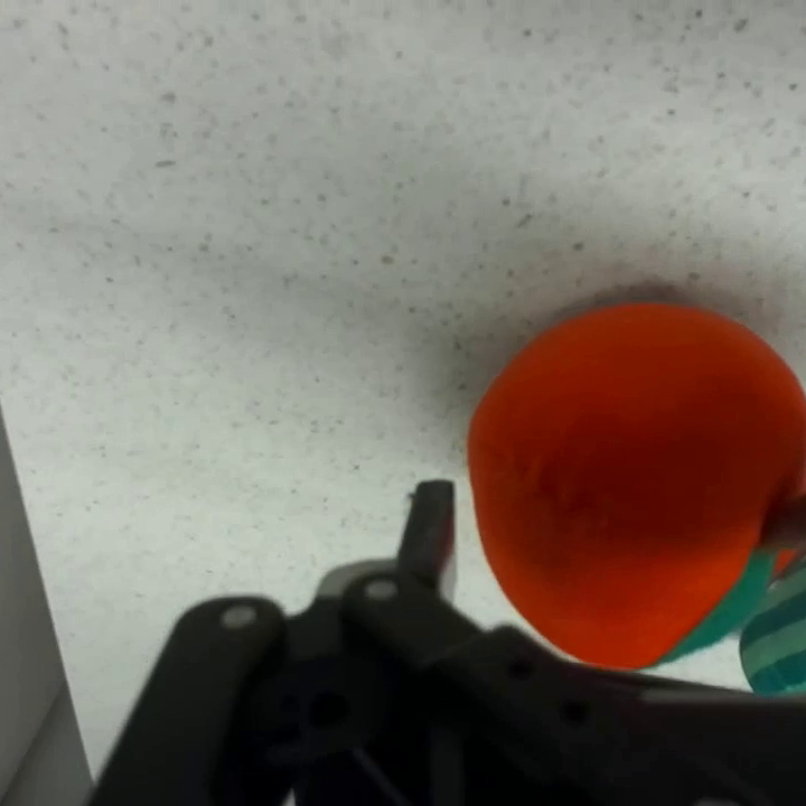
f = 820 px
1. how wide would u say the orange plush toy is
3.4 inches.
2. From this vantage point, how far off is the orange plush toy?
7.0 inches.
